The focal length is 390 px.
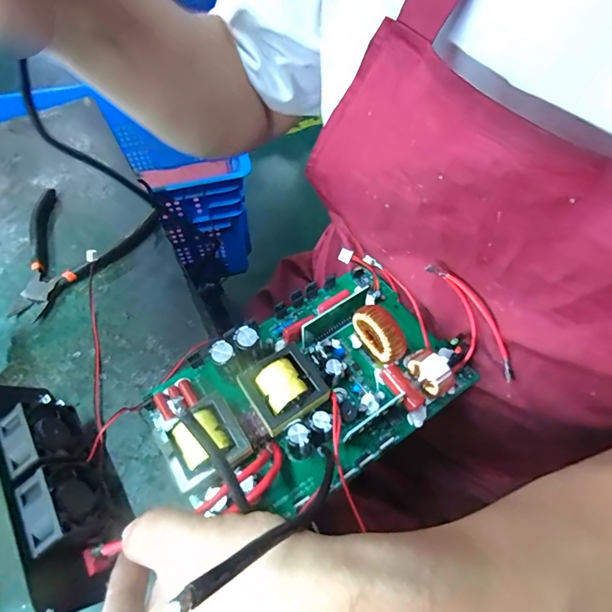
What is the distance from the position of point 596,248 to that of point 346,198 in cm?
14.8

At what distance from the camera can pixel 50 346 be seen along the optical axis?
1.003ft

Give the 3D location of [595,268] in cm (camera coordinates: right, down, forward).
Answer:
(13.1, -1.7, 18.1)

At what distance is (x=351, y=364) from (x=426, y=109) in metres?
0.17

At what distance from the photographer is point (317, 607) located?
138 mm

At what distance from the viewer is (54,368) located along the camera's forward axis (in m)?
0.30

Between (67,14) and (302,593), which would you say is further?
(67,14)

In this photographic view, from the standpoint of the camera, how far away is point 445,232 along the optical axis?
231mm

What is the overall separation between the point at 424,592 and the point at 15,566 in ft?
0.80

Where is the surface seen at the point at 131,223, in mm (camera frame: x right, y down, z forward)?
(-169, -80, 367)

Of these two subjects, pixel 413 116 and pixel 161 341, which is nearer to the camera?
pixel 413 116

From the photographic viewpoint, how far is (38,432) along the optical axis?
22.7 cm

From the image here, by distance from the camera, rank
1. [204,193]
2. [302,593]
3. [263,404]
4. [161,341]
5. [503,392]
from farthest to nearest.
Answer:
[204,193] > [161,341] > [503,392] > [263,404] > [302,593]

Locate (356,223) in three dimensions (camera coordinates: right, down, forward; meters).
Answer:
(0.036, -0.061, 0.285)

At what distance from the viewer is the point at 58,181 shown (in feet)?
1.35

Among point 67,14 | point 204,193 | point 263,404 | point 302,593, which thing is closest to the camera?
point 302,593

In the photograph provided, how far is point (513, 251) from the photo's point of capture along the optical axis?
0.21 meters

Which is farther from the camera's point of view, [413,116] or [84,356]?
[84,356]

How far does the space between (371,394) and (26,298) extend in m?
0.29

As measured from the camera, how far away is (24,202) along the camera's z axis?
395 mm

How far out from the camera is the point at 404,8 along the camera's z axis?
197mm

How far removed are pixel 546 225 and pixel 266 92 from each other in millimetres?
236
